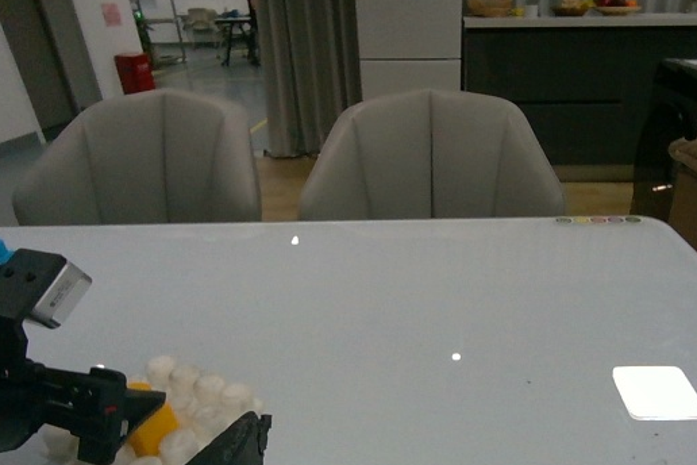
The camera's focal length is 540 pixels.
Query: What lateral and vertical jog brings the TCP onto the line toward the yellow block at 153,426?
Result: Translate 21.6 cm left and 22.5 cm down.
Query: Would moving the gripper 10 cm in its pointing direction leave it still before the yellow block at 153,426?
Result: Yes.
